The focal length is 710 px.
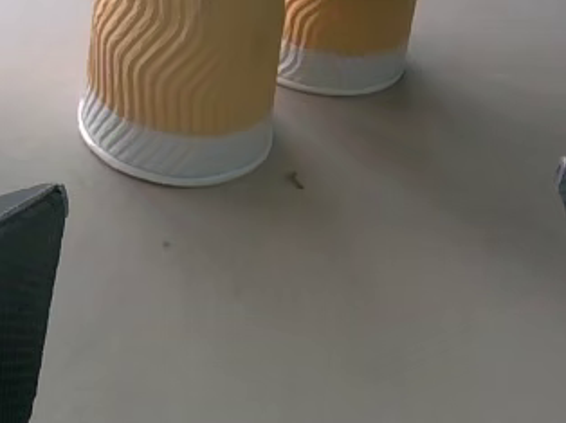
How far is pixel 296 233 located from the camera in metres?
0.22

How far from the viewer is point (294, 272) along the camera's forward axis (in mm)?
211

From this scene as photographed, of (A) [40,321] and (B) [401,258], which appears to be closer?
(A) [40,321]

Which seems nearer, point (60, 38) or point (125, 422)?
point (125, 422)

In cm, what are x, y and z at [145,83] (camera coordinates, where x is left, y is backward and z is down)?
(4.2, -21.5, -3.9)

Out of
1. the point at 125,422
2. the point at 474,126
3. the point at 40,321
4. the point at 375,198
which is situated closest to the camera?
the point at 40,321

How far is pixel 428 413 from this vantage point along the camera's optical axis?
184 mm

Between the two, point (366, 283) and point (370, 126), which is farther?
point (370, 126)

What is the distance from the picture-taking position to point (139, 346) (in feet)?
0.59

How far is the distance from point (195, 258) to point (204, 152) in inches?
1.54

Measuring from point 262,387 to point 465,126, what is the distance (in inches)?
5.99

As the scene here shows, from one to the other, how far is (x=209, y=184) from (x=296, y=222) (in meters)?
0.03

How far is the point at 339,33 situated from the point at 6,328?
0.706 ft

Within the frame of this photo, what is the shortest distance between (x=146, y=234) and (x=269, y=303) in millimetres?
42

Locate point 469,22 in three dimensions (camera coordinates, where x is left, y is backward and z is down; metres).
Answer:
(-0.093, -0.353, -0.095)

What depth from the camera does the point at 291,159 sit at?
0.817 feet

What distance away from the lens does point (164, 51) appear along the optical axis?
20.7cm

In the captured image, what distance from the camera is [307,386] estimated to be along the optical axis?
183 millimetres

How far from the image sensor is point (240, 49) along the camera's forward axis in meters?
0.21

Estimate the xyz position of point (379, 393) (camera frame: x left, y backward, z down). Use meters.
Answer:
(-0.024, -0.186, 0.046)

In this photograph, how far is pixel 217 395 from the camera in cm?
17.6

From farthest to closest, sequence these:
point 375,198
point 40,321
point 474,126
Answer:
1. point 474,126
2. point 375,198
3. point 40,321

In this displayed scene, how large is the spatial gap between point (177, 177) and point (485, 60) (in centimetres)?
17.2
